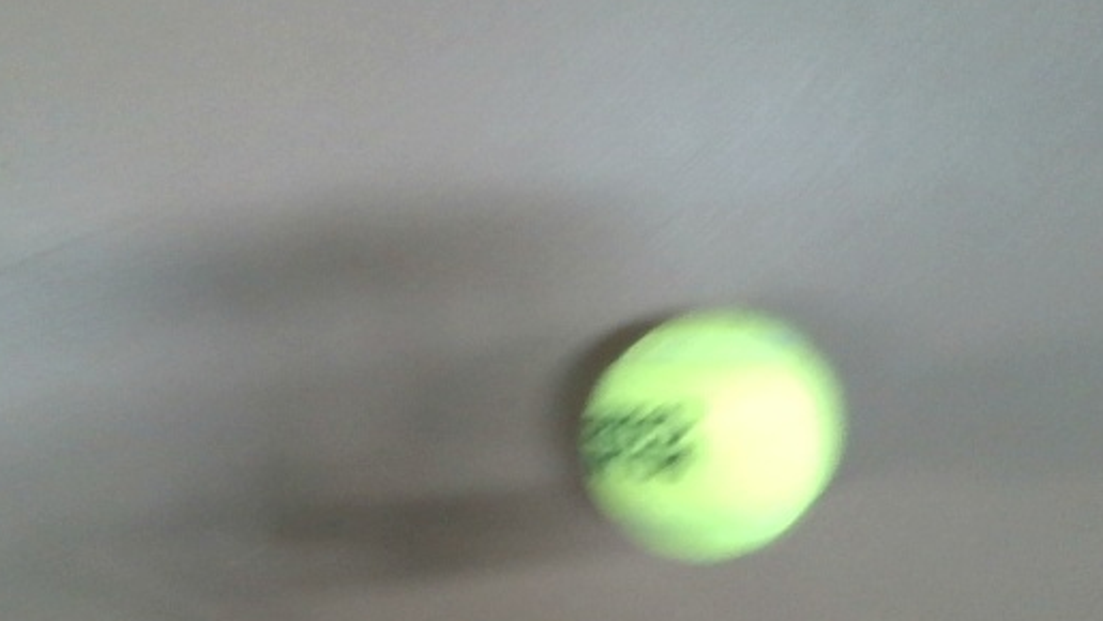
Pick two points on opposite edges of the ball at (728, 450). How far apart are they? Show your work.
Real span ≈ 6.7 cm
Endpoints: (627, 349), (798, 520)
Span in pixels = √((798 - 627)² + (520 - 349)²) = 242 px
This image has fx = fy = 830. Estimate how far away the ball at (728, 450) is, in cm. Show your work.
Depth = focal length · real span / span in pixels = 830 · 6.7 / 242 = 23.0 cm
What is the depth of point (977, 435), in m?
0.272
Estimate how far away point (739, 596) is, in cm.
29.0
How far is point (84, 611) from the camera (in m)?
0.312
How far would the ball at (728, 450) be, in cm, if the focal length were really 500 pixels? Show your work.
Depth = focal length · real span / span in pixels = 500 · 6.7 / 242 = 13.8 cm
